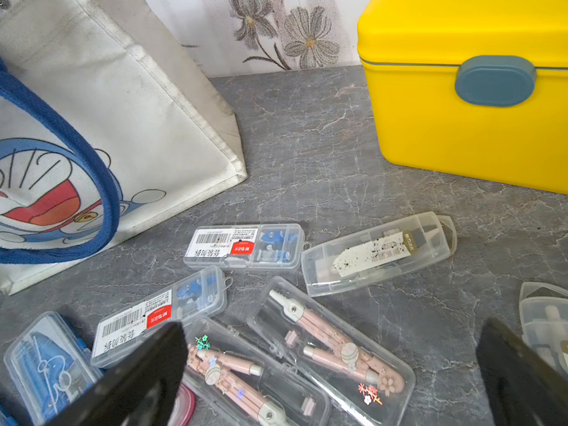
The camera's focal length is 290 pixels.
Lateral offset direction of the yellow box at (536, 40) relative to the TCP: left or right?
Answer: right
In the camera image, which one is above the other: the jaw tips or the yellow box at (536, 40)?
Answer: the yellow box at (536, 40)
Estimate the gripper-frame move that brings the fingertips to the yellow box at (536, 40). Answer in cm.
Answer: 12.3 centimetres right, 7.6 centimetres up, 12.8 centimetres forward
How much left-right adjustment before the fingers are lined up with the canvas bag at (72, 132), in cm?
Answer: 19.8 centimetres left
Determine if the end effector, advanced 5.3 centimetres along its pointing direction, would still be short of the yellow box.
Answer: yes
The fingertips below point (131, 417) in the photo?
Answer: no
